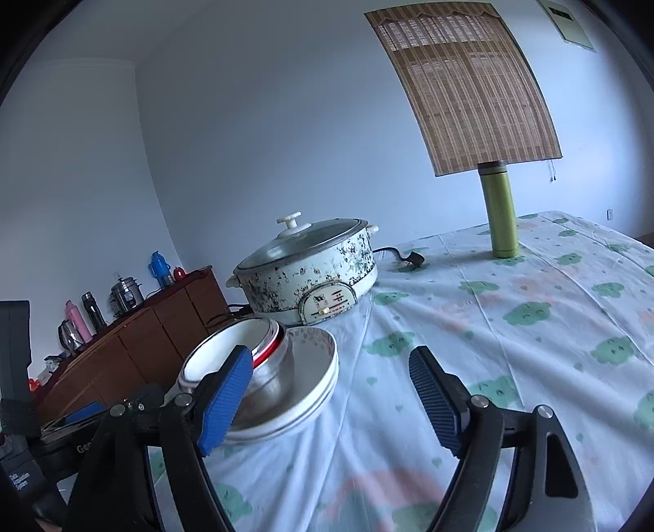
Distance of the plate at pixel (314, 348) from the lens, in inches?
11.4 inches
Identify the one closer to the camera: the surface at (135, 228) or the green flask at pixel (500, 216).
the green flask at pixel (500, 216)
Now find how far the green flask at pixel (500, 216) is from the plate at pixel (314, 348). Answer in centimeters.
40.4 centimeters
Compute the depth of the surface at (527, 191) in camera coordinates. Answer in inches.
53.5 inches
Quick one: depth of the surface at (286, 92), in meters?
1.522 meters
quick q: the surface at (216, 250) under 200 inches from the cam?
yes
